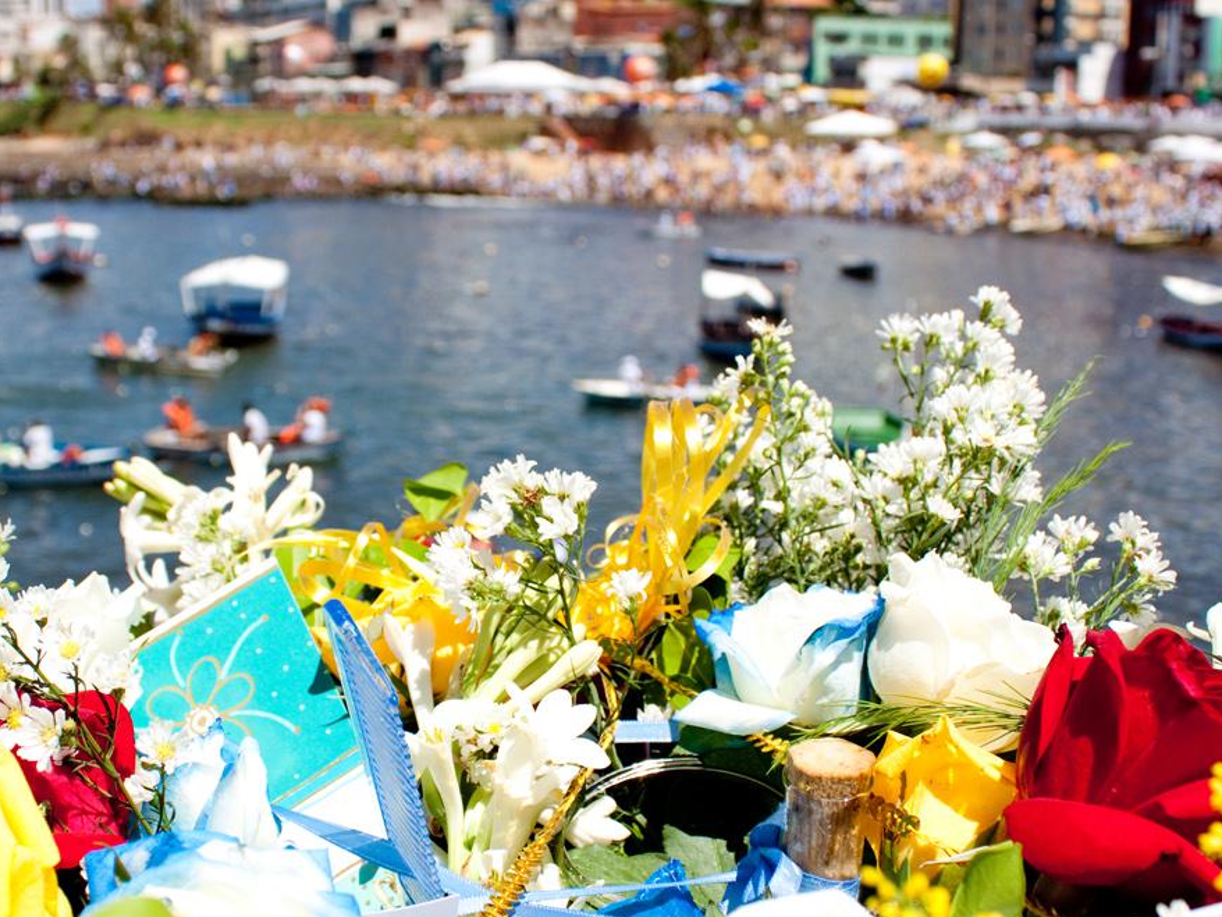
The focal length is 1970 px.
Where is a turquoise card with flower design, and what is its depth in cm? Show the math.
Pixel: (254, 686)
Edges: (178, 615), (356, 785)
Span in pixels = sqrt((356 - 178)**2 + (785 - 615)**2) = 246 px
True span ~ 8.9 cm
Depth = focal length * true span / span in pixels = 1970 * 8.9 / 246 = 71.3 cm
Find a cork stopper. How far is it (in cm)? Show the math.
Pixel: (826, 806)
Edges: (826, 736), (828, 877)
Span in pixels = sqrt((828 - 826)**2 + (877 - 736)**2) = 141 px
True span ~ 4.3 cm
Depth = focal length * true span / span in pixels = 1970 * 4.3 / 141 = 60.1 cm
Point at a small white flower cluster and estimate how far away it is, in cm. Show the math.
Pixel: (929, 476)
Edges: (724, 401), (1158, 539)
Span in pixels = sqrt((1158 - 724)**2 + (539 - 401)**2) = 455 px
True span ~ 18.0 cm
Depth = focal length * true span / span in pixels = 1970 * 18.0 / 455 = 77.9 cm
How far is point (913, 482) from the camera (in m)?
0.762
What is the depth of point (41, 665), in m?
0.645
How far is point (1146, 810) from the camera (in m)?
0.591
